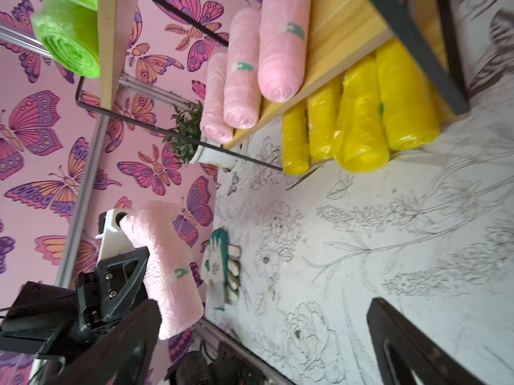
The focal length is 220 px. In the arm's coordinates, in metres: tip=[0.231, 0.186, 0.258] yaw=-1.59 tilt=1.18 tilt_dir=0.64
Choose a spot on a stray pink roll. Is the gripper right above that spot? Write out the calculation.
Stray pink roll: pixel (215, 129)
Where the gripper would land: (462, 291)
Gap right in the picture ≈ -0.180 m
Gap up in the picture ≈ 0.205 m
Picture right, in the arm's axes = (cos(yaw), sin(yaw)) = (cos(-1.59), sin(-1.59)) = (-0.019, -1.000)
Picture up, in the arm's axes = (-sin(yaw), cos(yaw)) = (1.000, -0.019)
Move = gap right × picture right + gap up × picture up = -0.180 × (-0.019, -1.000) + 0.205 × (1.000, -0.019) = (0.208, 0.176) m
New position = tip + move = (0.231, 0.186) + (0.208, 0.176) = (0.439, 0.362) m
Length of the move = √(0.208² + 0.176²) = 0.272 m
Lined up (within 0.02 m)? 0.272 ≥ 0.02, so no
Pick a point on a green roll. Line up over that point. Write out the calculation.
Green roll: pixel (66, 23)
Where the gripper would land: (462, 291)
Gap right in the picture ≈ -0.110 m
Gap up in the picture ≈ 0.198 m
Picture right, in the arm's axes = (cos(yaw), sin(yaw)) = (cos(-1.59), sin(-1.59)) = (-0.019, -1.000)
Picture up, in the arm's axes = (-sin(yaw), cos(yaw)) = (1.000, -0.019)
Move = gap right × picture right + gap up × picture up = -0.110 × (-0.019, -1.000) + 0.198 × (1.000, -0.019) = (0.200, 0.106) m
New position = tip + move = (0.231, 0.186) + (0.200, 0.106) = (0.431, 0.292) m
Length of the move = √(0.200² + 0.106²) = 0.226 m
Lined up to begin with (within 0.02 m)? 0.226 ≥ 0.02, so no
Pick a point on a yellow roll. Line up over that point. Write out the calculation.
Yellow roll: pixel (410, 119)
Where the gripper would land: (462, 291)
Gap right in the picture ≈ 0.010 m (as if seen from straight overhead; perspective puts the point's pixel left of the landing spot)
Gap up in the picture ≈ 0.173 m
Picture right, in the arm's axes = (cos(yaw), sin(yaw)) = (cos(-1.59), sin(-1.59)) = (-0.019, -1.000)
Picture up, in the arm's axes = (-sin(yaw), cos(yaw)) = (1.000, -0.019)
Move = gap right × picture right + gap up × picture up = 0.010 × (-0.019, -1.000) + 0.173 × (1.000, -0.019) = (0.173, -0.013) m
New position = tip + move = (0.231, 0.186) + (0.173, -0.013) = (0.404, 0.173) m
Length of the move = √(0.173² + (-0.013)²) = 0.173 m
Lined up to begin with (within 0.02 m)? 0.173 ≥ 0.02, so no
